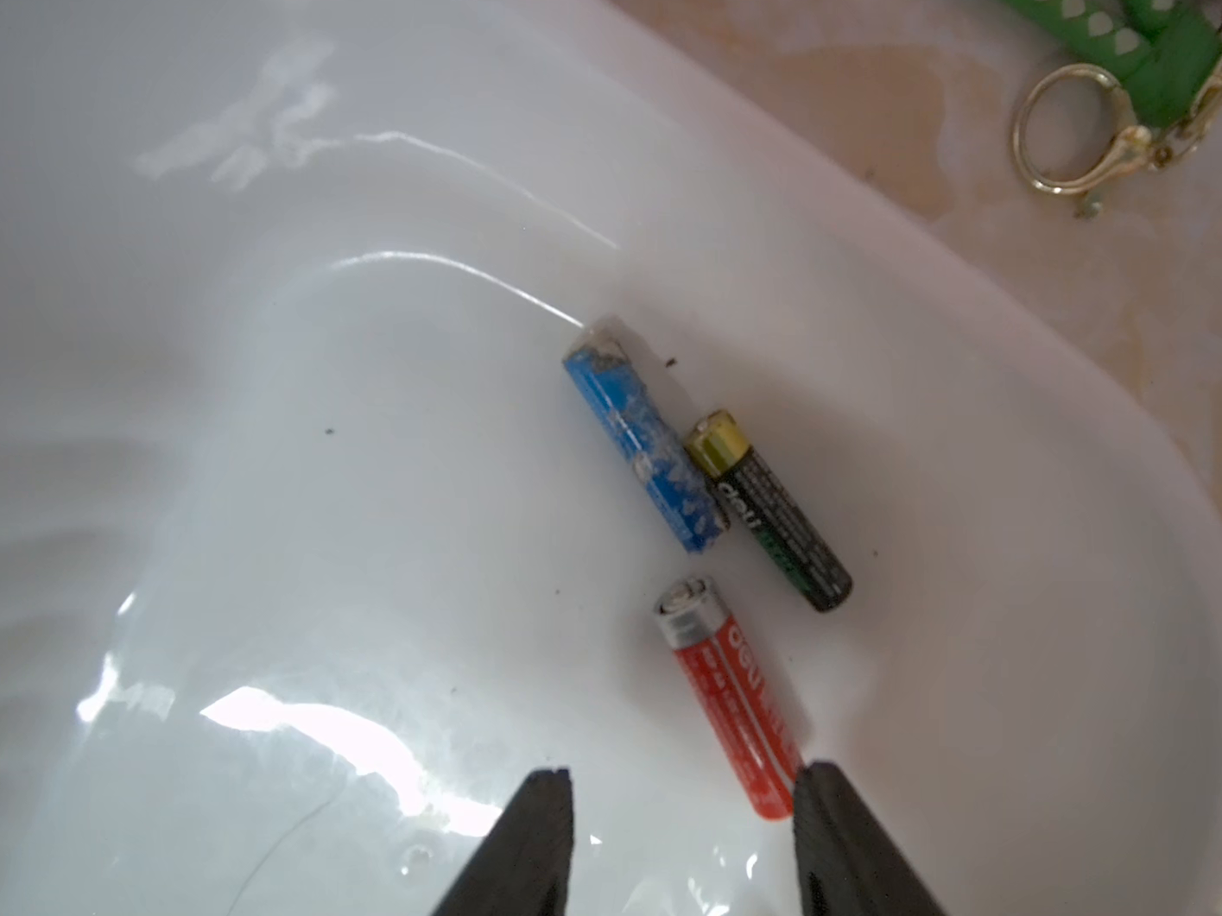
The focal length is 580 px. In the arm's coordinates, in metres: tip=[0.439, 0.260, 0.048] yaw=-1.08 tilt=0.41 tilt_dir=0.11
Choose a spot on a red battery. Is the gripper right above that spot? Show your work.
Red battery: pixel (697, 622)
Spot straight below the gripper: (657, 722)
Gap right in the image ≈ 0.006 m
Gap up in the image ≈ 0.025 m
Image right, in the arm's axes = (cos(yaw), sin(yaw)) = (cos(-1.08), sin(-1.08)) = (0.471, -0.882)
Image up, in the arm's axes = (-sin(yaw), cos(yaw)) = (0.882, 0.471)
Move = gap right × image right + gap up × image up = 0.006 × (0.471, -0.882) + 0.025 × (0.882, 0.471) = (0.025, 0.006) m
New position = tip + move = (0.439, 0.260) + (0.025, 0.006) = (0.464, 0.266) m
Distance to move = √(0.025² + 0.006²) = 0.026 m
Lined up (within 0.02 m)? 0.026 ≥ 0.02, so no
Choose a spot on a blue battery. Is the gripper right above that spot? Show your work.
Blue battery: pixel (598, 367)
Spot straight below the gripper: (657, 722)
Gap right in the image ≈ -0.013 m
Gap up in the image ≈ 0.069 m
Image right, in the arm's axes = (cos(yaw), sin(yaw)) = (cos(-1.08), sin(-1.08)) = (0.471, -0.882)
Image up, in the arm's axes = (-sin(yaw), cos(yaw)) = (0.882, 0.471)
Move = gap right × image right + gap up × image up = -0.013 × (0.471, -0.882) + 0.069 × (0.882, 0.471) = (0.055, 0.044) m
New position = tip + move = (0.439, 0.260) + (0.055, 0.044) = (0.494, 0.304) m
Distance to move = √(0.055² + 0.044²) = 0.070 m
Lined up (within 0.02 m)? 0.070 ≥ 0.02, so no
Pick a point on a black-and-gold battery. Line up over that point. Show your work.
Black-and-gold battery: pixel (754, 496)
Spot straight below the gripper: (657, 722)
Gap right in the image ≈ 0.017 m
Gap up in the image ≈ 0.048 m
Image right, in the arm's axes = (cos(yaw), sin(yaw)) = (cos(-1.08), sin(-1.08)) = (0.471, -0.882)
Image up, in the arm's axes = (-sin(yaw), cos(yaw)) = (0.882, 0.471)
Move = gap right × image right + gap up × image up = 0.017 × (0.471, -0.882) + 0.048 × (0.882, 0.471) = (0.050, 0.008) m
New position = tip + move = (0.439, 0.260) + (0.050, 0.008) = (0.489, 0.268) m
Distance to move = √(0.050² + 0.008²) = 0.051 m
Lined up before the move (within 0.02 m)? 0.051 ≥ 0.02, so no
